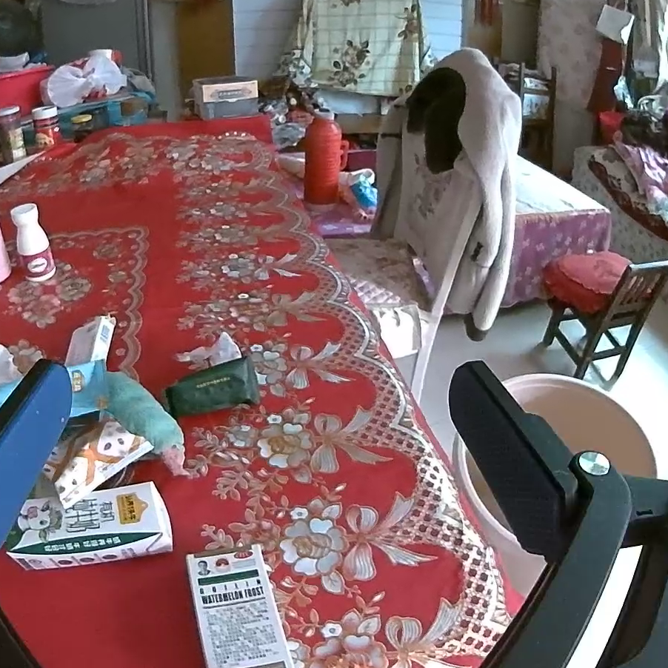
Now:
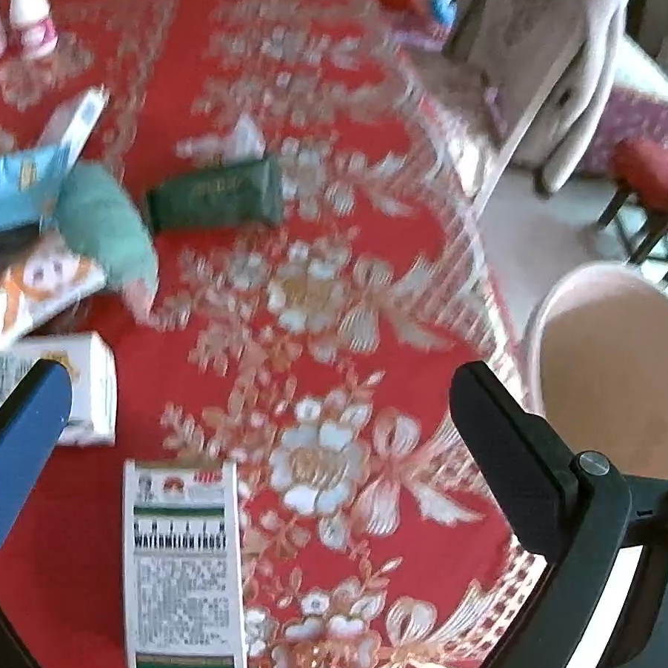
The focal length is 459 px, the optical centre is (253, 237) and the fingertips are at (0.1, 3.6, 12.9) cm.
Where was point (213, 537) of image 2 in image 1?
[254, 589]
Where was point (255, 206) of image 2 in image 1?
[240, 392]
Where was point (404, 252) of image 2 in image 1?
[348, 406]
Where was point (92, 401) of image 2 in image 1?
[159, 521]
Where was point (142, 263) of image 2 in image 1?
[174, 435]
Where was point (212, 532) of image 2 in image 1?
[253, 585]
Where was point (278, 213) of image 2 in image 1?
[256, 396]
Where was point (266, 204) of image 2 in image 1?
[248, 390]
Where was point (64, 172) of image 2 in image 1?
[105, 379]
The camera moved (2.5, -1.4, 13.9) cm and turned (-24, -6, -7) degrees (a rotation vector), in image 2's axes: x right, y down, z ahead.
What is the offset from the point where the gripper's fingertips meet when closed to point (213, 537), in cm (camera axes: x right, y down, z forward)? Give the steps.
Match in image 1: (254, 589)
Lens distortion: too large to triangulate
Depth ≈ 16.3 cm
Right of the camera ≈ -1.7 cm
Down from the camera ≈ 12.7 cm
From the fingertips = (right, down, depth) − fingertips = (-1.7, 12.7, 16.3) − (0.1, 3.6, 12.9) = (-1.8, 9.1, 3.4) cm
Would closing now pinch that exact spot? no
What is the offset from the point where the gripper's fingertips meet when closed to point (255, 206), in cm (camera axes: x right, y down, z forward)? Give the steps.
Match in image 1: (240, 392)
Lens distortion: small
With the camera's turn undone = (240, 392) rotated by (24, 6, 7) degrees = (282, 195)
Disparity in x = 282 − 255 = 27 px
Pixels from centre = 282 − 253 = 29 px
Depth = (focal length × move right − pixels from centre × move ahead) / disparity = (459 × 2.5 − 29 × 13.9) / 27 = (1147.5 − 403.1) / 27 = 744.4 / 27 = 27.6 cm
Right of the camera = (x − centre x) × depth / focal length = (255 − 253) × 27.6 / 459 = 0.1 cm
Down from the camera = (y − centre y) × depth / focal length = (206 − 237) × 27.6 / 459 = -1.9 cm
From the fingertips = (right, down, depth) − fingertips = (0.1, -1.9, 27.6) − (0.1, 3.6, 12.9) = (0.0, -5.5, 14.7) cm
Would closing now pinch that exact spot? no
